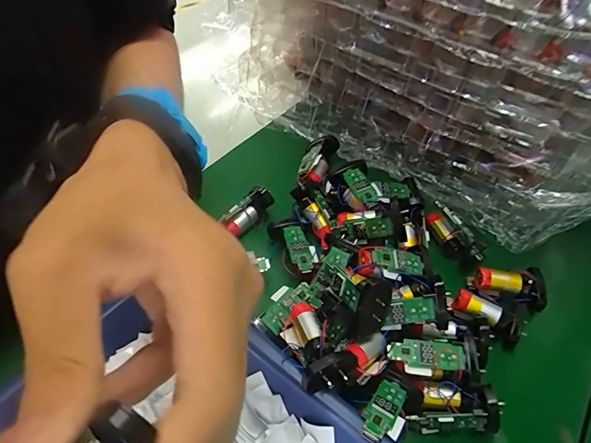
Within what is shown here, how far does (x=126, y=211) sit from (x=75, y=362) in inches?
1.82

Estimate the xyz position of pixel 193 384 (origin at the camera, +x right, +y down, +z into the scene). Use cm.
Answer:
(-2.7, 4.2, 10.5)

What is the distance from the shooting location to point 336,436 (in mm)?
211

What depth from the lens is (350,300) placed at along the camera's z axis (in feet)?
0.78

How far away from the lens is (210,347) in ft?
0.36

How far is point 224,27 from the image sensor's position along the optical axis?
518 mm

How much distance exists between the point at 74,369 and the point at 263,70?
0.35m

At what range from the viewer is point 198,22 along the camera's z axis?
508 millimetres

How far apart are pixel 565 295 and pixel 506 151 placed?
0.32 m

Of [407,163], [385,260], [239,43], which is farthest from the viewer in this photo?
[239,43]

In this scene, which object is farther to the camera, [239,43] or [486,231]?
[239,43]

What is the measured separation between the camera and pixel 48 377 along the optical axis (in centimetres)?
10.6

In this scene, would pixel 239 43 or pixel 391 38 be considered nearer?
pixel 391 38

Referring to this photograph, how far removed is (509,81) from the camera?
0.807ft

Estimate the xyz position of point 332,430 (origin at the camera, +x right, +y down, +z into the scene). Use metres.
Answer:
(0.020, 0.110, 0.211)

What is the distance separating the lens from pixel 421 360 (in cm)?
23.3

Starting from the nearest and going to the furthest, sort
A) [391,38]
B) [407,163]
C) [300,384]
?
1. [300,384]
2. [391,38]
3. [407,163]

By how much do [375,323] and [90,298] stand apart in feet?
0.52

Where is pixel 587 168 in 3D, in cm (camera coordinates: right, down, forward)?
(19.5, -3.5, 26.7)

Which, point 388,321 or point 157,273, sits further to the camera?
point 388,321

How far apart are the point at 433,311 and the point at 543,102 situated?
14.3cm

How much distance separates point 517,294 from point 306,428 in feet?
0.59

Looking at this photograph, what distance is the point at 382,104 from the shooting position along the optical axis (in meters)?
0.33
